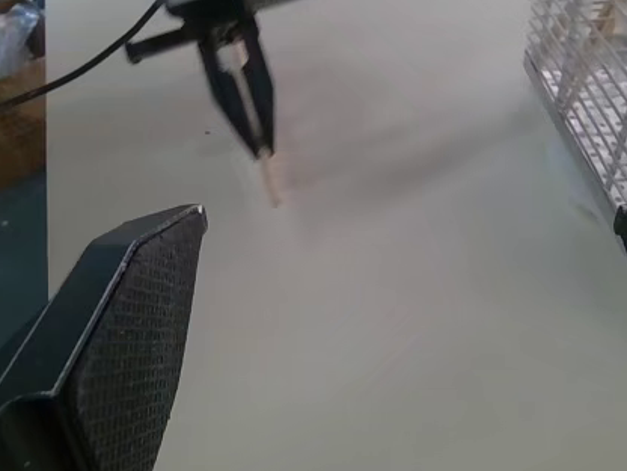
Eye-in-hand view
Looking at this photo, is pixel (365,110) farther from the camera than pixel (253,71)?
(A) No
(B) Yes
B
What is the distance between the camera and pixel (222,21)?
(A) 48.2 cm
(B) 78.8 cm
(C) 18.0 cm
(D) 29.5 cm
D
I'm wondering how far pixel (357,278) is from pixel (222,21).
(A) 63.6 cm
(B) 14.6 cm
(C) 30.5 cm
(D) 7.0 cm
B
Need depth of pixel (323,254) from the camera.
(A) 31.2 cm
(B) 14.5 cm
A
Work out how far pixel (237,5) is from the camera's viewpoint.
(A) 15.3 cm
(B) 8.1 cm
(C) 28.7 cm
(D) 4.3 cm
C
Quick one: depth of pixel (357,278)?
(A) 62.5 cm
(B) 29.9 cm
B
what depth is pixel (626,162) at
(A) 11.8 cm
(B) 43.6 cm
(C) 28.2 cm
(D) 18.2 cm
C
